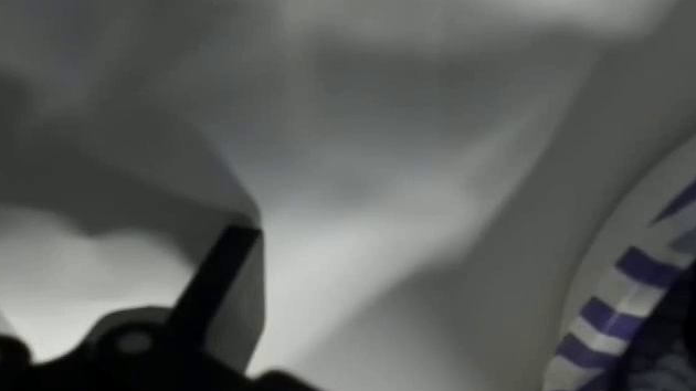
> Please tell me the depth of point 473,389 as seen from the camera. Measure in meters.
0.210
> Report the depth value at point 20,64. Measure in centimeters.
11.6
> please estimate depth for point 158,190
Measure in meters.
0.138
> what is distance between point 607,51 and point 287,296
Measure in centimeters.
8.1
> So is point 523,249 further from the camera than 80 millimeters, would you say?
yep
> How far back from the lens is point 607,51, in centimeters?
16.3
